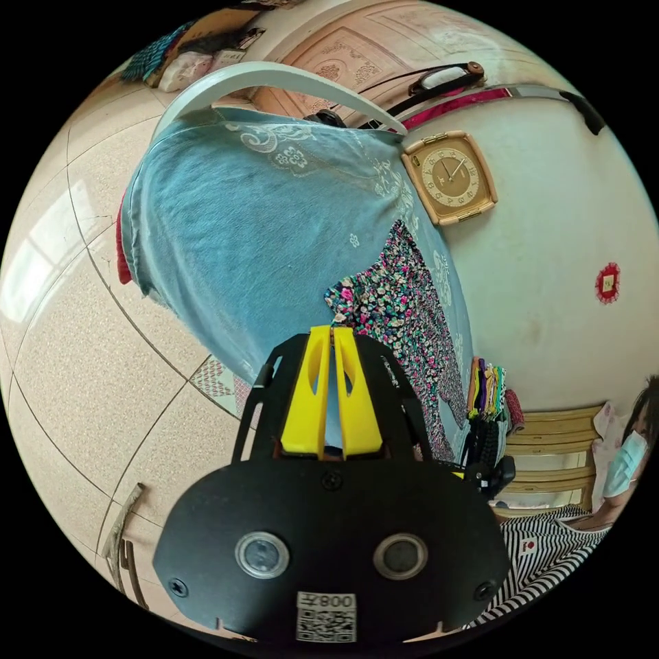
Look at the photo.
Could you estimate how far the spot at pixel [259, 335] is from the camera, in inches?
8.0 in
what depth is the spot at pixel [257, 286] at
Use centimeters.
18.8 cm
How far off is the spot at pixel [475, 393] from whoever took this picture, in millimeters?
1109 mm
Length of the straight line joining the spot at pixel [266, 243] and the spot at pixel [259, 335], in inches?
4.0 in
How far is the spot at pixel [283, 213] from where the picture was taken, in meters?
0.208 m
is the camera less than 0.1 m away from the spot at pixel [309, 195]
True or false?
False
